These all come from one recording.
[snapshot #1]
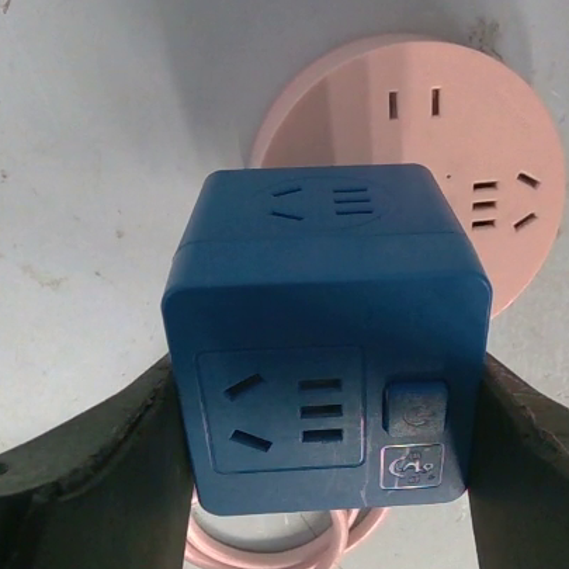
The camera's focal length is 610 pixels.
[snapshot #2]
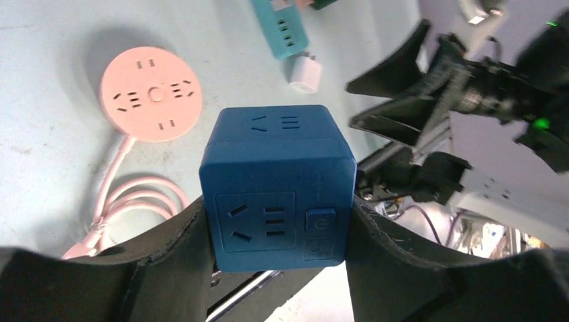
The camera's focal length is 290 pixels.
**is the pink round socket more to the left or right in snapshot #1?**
Right.

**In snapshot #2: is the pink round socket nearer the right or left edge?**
Left.

